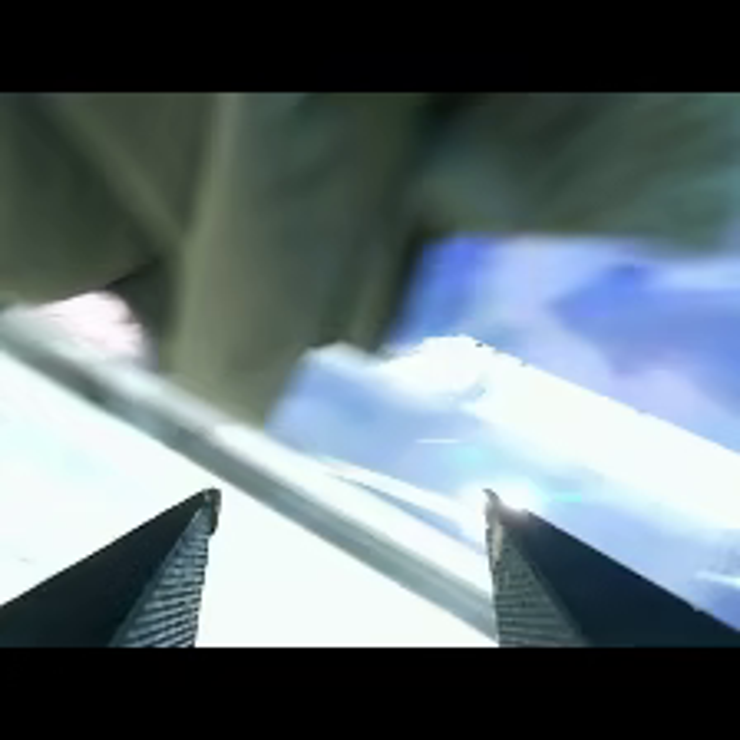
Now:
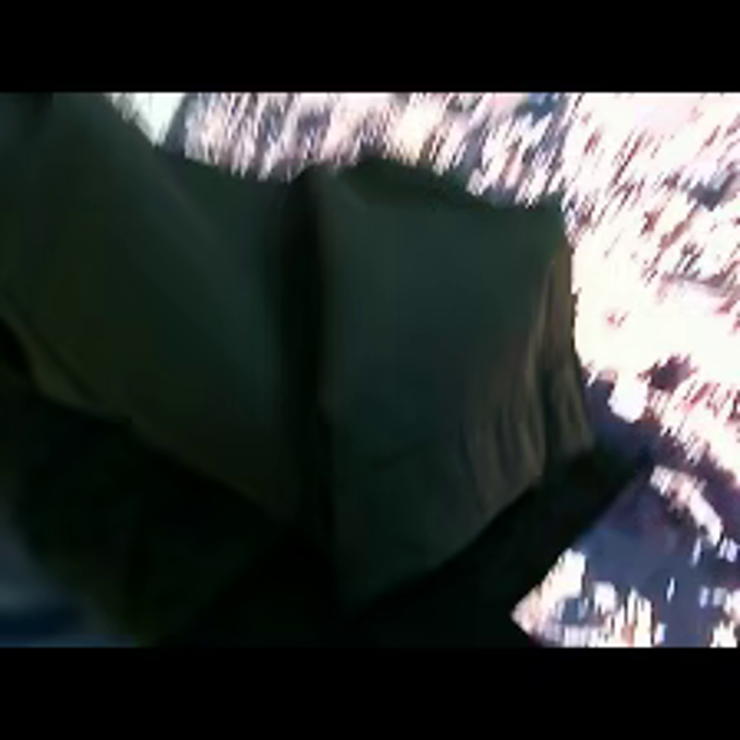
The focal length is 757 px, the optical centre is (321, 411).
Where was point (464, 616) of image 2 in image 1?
on the gripper
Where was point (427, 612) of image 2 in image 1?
on the gripper
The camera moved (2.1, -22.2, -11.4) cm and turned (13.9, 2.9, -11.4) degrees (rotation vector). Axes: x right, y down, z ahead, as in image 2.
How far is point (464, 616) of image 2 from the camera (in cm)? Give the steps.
In image 1: it moves with the camera, so can't triangulate
Depth by eye ≈ 10.8 cm
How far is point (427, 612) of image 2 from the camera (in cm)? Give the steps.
In image 1: it moves with the camera, so can't triangulate
Depth by eye ≈ 10.9 cm
